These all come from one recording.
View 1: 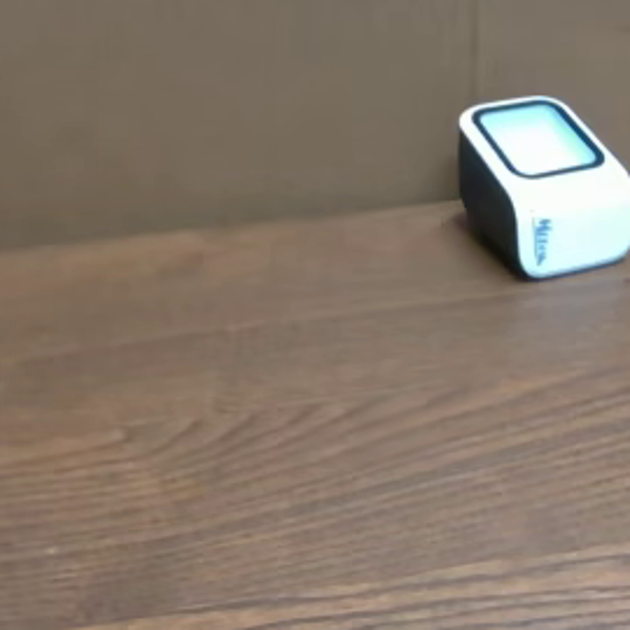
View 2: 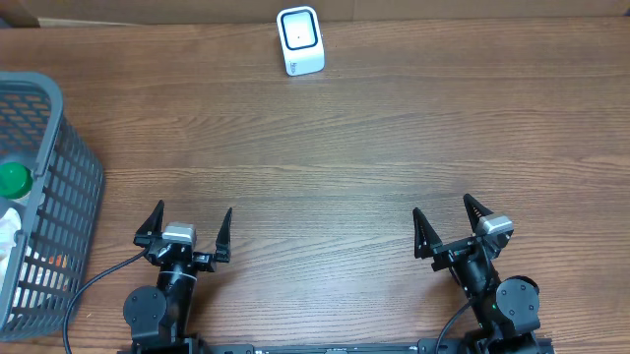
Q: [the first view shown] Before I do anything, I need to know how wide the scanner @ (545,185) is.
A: roughly 4.4 inches
